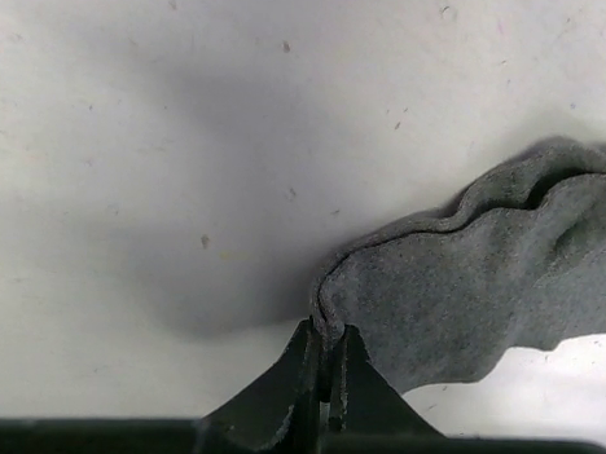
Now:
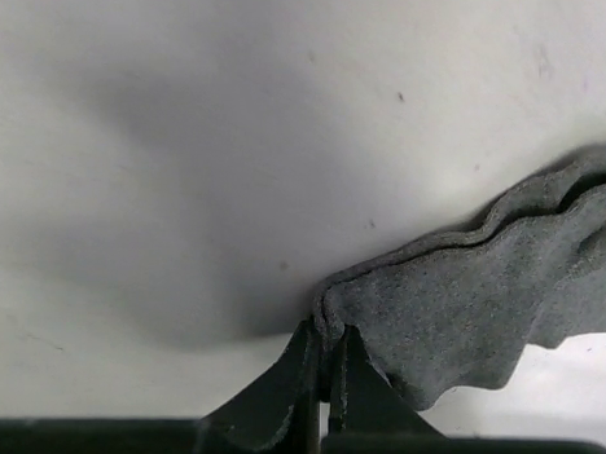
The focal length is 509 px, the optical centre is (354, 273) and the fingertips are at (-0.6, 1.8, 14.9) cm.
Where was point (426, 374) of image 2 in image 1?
[400, 362]
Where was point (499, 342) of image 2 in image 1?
[473, 333]
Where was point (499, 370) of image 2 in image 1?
[473, 363]
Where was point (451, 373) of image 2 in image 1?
[428, 365]
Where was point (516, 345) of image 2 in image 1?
[491, 339]
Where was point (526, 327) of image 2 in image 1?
[503, 322]
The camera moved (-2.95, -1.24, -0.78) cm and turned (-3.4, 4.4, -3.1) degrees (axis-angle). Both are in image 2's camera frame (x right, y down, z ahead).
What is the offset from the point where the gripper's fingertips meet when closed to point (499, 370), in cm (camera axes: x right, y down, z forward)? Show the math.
Same point in image 1: (473, 363)
Lens distortion: small
With the camera's turn undone = (473, 363) rotated by (3.4, -4.4, 3.1) degrees = (427, 336)
Parallax in x = 427 - 499 = -72 px
Pixels from centre = 427 - 354 = 73 px
Depth = (focal length × move right - pixels from centre × move ahead) / parallax = (509 × (-2.95) - 73 × (-0.78)) / (-72) = (-1501.55 - (-56.94)) / (-72) = -1444.61 / (-72) = 20.1 cm
Right of the camera = (x - centre x) × depth / focal length = (499 - 354) × 20.1 / 509 = 5.7 cm
Down from the camera = (y - centre y) × depth / focal length = (370 - 273) × 20.1 / 509 = 3.8 cm
Offset = (right, down, depth) - fingertips = (5.7, 3.8, 20.1) - (-0.6, 1.8, 14.9) = (6.3, 2.0, 5.2) cm
Between the fingers? no
